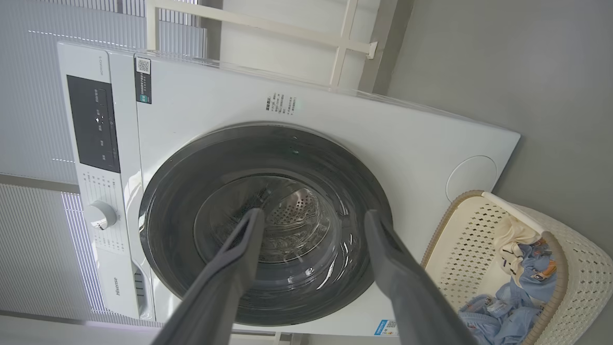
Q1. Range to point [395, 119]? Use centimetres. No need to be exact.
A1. ~43 cm.

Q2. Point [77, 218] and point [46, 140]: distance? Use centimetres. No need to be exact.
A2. ~44 cm.

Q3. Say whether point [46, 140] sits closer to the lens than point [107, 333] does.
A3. Yes.

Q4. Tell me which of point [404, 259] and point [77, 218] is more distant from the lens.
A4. Point [77, 218].

